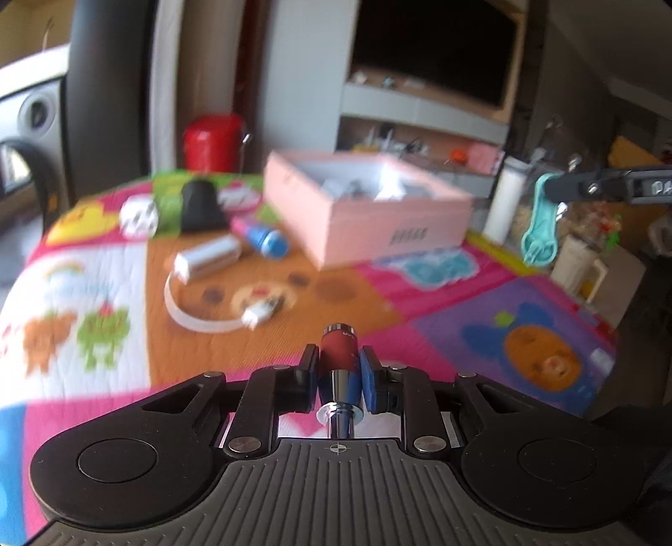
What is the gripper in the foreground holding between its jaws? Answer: It is holding a small upright tube with a dark red top and a shiny silver lower part.
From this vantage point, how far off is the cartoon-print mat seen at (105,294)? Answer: 217 mm
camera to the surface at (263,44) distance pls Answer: 1381 mm
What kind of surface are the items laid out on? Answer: They are on a colorful quilted mat printed with cartoon animals.
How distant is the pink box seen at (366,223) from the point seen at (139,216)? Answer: 247 mm
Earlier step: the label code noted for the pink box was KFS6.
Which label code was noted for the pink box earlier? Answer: KFS6
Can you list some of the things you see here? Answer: Pink open box, white device with a short cable, teal scoop, red container, washing machine, wall-mounted screen, colorful mat
